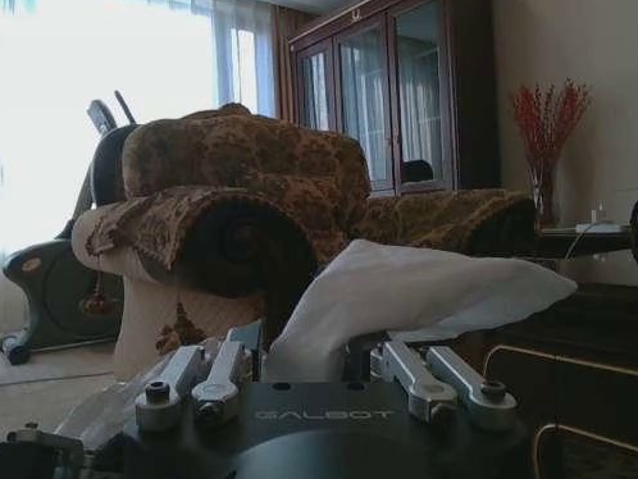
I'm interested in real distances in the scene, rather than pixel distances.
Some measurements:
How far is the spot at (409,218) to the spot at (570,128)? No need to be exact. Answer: 146cm
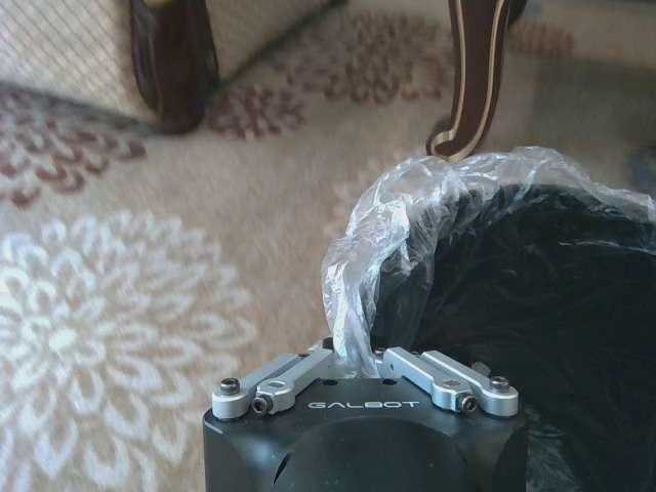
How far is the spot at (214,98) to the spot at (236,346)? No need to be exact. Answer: 61cm
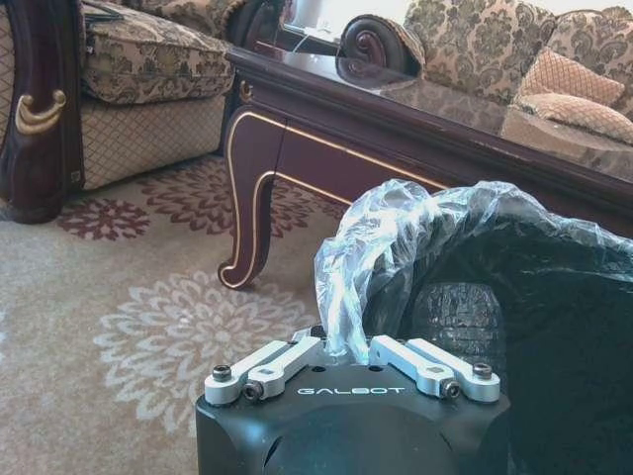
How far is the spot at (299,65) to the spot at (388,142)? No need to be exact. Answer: 21cm
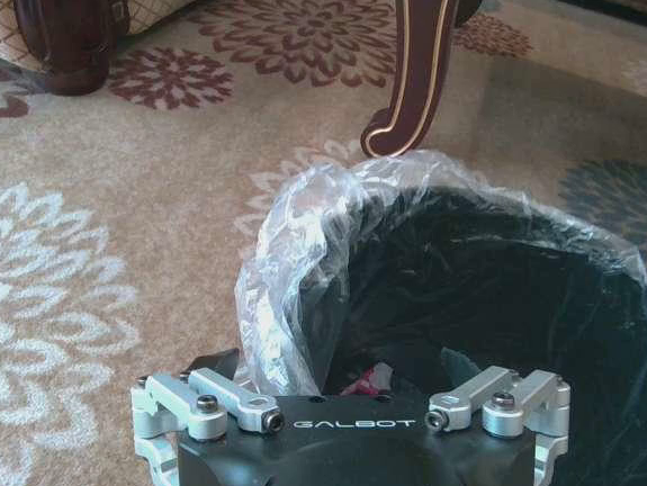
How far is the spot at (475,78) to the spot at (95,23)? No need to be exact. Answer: 75cm
